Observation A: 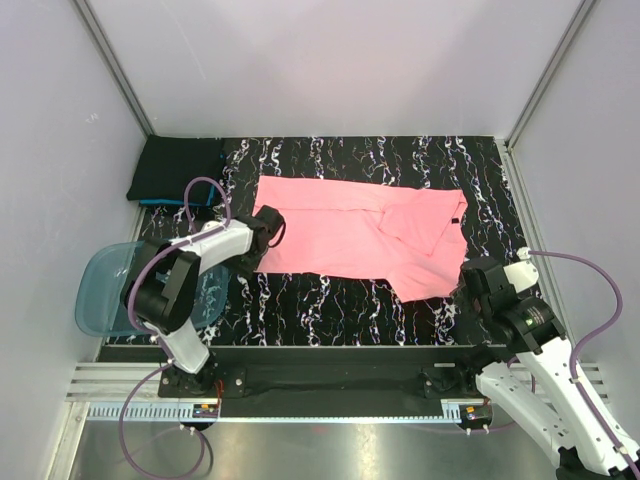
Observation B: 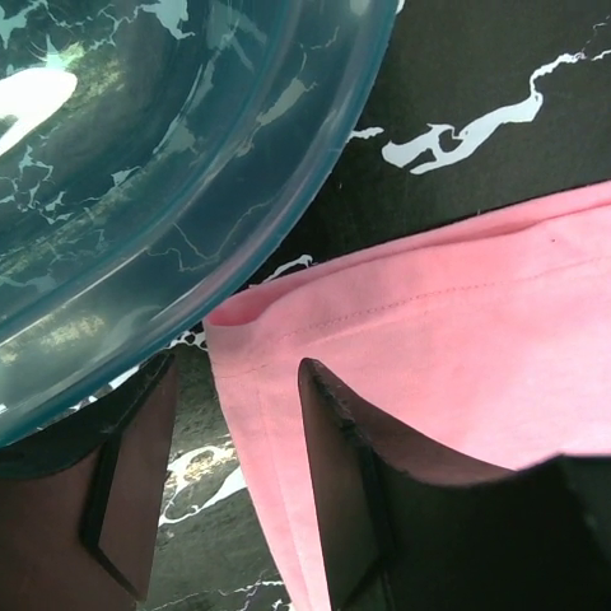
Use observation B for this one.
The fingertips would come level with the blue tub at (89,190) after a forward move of 3.8 centimeters.
